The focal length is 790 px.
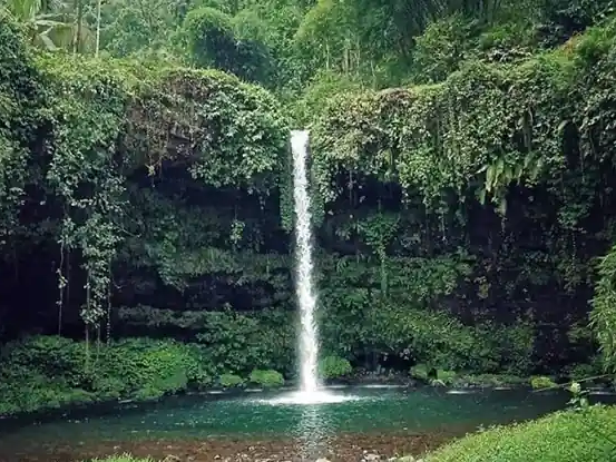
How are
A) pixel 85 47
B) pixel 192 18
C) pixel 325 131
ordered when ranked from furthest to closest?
pixel 192 18, pixel 85 47, pixel 325 131

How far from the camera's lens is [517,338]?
19.2 meters

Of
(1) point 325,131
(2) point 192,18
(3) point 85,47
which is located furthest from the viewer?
(2) point 192,18

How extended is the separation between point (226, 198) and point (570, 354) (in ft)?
30.1

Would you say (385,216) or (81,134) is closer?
(81,134)

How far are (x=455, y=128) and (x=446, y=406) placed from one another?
6584 mm

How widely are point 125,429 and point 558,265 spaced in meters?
10.7

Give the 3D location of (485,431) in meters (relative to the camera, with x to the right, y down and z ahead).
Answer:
(2.44, 2.77, 10.94)

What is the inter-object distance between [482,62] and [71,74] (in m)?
9.42

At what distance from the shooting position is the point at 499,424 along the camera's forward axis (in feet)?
41.1

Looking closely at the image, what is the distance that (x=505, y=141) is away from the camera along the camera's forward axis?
57.9 ft

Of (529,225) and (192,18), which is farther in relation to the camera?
(192,18)

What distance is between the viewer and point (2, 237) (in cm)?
1554

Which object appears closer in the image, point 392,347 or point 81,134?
point 81,134

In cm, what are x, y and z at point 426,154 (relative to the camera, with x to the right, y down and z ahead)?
(278, -181, 1862)

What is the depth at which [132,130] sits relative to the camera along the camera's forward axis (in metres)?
17.7

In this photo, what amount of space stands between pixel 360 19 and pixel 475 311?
9280 millimetres

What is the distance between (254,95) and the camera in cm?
1929

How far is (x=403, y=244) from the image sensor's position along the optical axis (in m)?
20.2

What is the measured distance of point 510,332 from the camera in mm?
19356

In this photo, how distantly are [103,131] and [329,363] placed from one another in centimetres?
789

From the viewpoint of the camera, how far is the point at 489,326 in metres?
19.6

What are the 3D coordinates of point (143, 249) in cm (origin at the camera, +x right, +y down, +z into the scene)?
(-404, 46, 1914)
